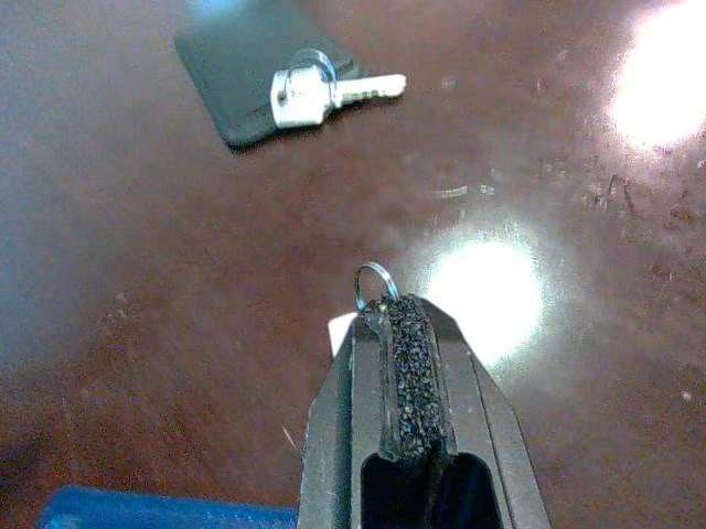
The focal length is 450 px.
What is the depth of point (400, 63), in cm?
19.7
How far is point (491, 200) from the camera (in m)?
0.150
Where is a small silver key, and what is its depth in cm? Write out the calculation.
Pixel: (302, 96)
Opposite edges: (270, 102), (405, 79)
Size in the image = √((405 - 270)² + (102 - 79)²) = 137 px
True size ≈ 5.7 cm
Depth = focal length · true size / size in the image = 450 · 5.7 / 137 = 18.7 cm
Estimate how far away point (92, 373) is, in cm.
13.7
